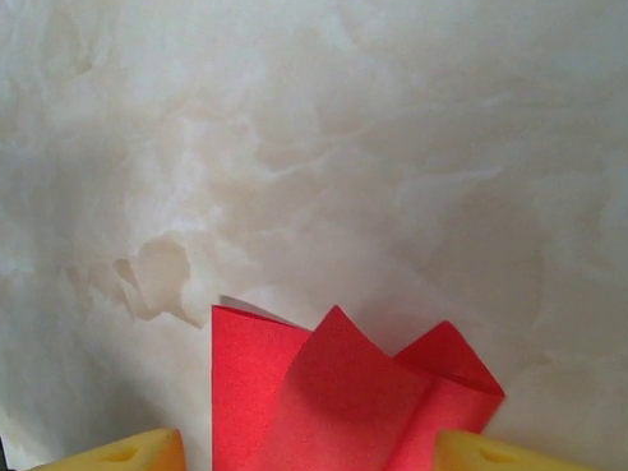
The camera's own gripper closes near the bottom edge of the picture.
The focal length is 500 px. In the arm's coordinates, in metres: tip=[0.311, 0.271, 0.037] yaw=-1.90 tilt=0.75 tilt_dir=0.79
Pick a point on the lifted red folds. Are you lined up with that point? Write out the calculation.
Lifted red folds: at (332, 439)
Going straight down, the gripper lands at: (367, 419)
Gap right in the image: about -0.008 m
Gap up in the image: about -0.007 m
Image right, in the arm's axes = (cos(yaw), sin(yaw)) = (cos(-1.90), sin(-1.90)) = (-0.323, -0.946)
Image up, in the arm's axes = (-sin(yaw), cos(yaw)) = (0.946, -0.323)
Move = gap right * image right + gap up * image up = -0.008 * (-0.323, -0.946) + (-0.007) * (0.946, -0.323) = (-0.004, 0.010) m
New position = tip + move = (0.311, 0.271) + (-0.004, 0.010) = (0.307, 0.281) m
Distance to move = sqrt((-0.004)^2 + 0.010^2) = 0.011 m
Lined up (within 0.02 m)? 0.011 < 0.02, so yes
